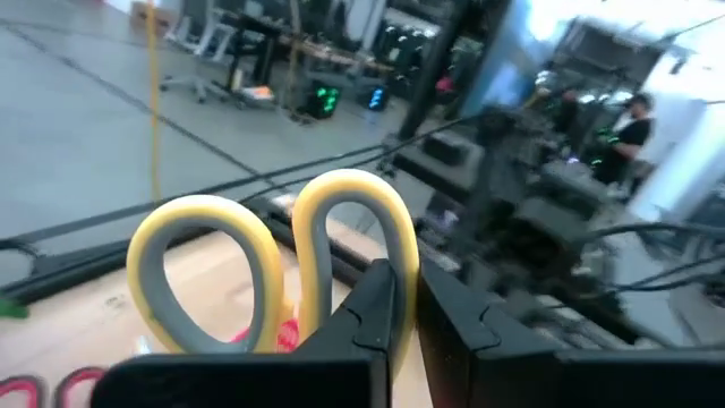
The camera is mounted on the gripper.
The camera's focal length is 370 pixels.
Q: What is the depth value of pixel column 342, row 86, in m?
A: 5.23 meters
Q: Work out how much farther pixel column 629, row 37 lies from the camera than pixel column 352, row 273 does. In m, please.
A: 3.62 meters
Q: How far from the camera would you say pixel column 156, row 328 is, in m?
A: 0.10 meters
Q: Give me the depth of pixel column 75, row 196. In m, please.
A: 1.85 meters
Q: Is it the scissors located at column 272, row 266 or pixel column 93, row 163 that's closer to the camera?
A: The scissors located at column 272, row 266
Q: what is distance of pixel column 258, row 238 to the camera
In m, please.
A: 0.10 meters
